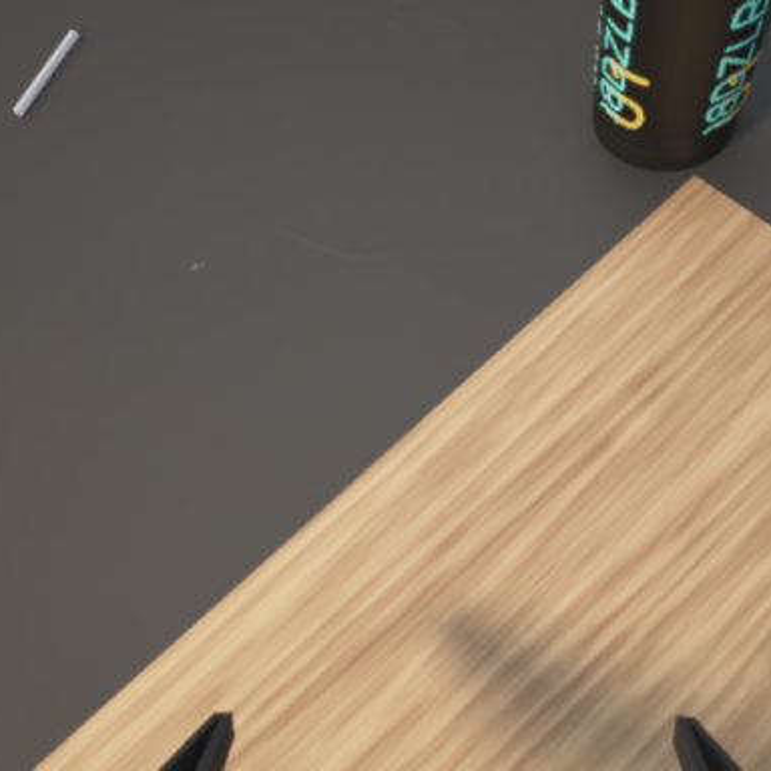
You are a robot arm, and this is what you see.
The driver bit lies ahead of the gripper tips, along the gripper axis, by 19.5 cm.
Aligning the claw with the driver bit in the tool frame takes 15.9 cm left and 12.9 cm up.
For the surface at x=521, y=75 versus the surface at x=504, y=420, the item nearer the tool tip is the surface at x=504, y=420.
